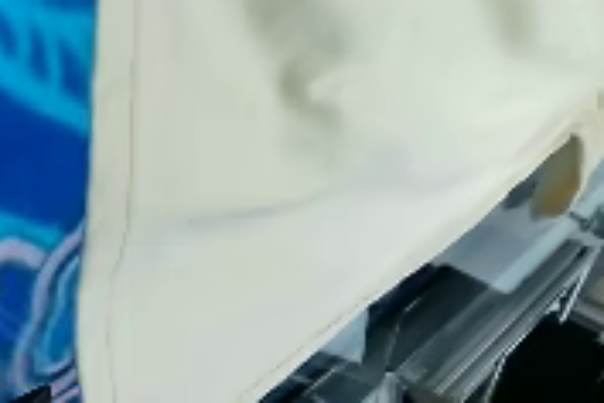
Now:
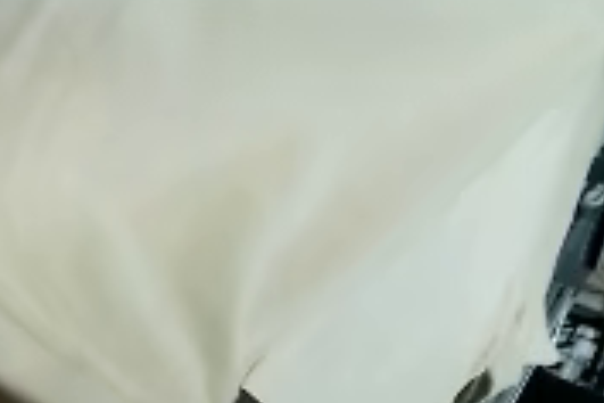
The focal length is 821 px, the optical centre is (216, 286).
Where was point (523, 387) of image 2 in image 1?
[529, 332]
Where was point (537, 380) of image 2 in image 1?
[545, 327]
